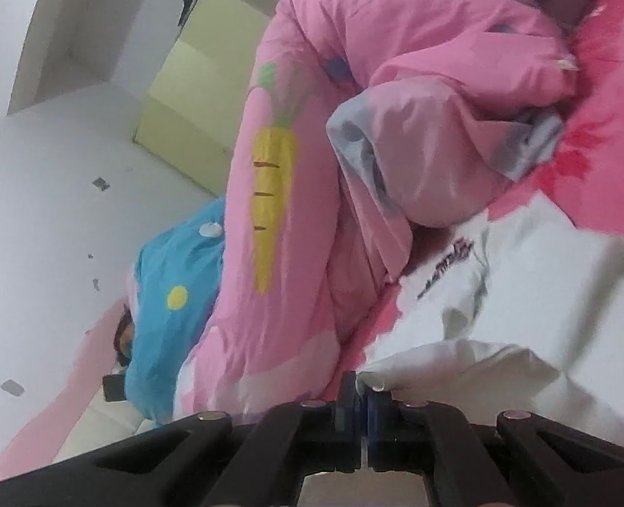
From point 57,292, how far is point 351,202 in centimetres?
155.3

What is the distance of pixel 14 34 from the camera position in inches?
75.14

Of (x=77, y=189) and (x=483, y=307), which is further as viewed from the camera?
(x=77, y=189)

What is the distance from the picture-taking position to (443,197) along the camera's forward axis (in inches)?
21.79

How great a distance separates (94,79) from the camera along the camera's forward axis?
2799 mm

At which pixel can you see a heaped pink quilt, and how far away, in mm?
(397,92), 516 mm

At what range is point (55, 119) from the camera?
237.7 cm

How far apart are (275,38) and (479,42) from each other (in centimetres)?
36.0

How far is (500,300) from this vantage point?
362 mm

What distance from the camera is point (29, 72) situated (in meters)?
2.163

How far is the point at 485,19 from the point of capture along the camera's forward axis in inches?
21.77

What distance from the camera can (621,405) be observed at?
0.617 ft

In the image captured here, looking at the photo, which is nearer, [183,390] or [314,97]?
[314,97]

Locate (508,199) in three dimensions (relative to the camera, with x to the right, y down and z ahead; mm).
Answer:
(223, -64, 501)

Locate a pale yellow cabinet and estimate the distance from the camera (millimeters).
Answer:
[191,104], 2346 millimeters

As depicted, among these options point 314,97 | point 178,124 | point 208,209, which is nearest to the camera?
point 314,97

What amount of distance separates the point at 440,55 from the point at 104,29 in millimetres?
2830

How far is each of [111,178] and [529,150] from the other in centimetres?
227.2

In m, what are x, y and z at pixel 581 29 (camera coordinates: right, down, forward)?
(0.399, -0.348, 0.570)
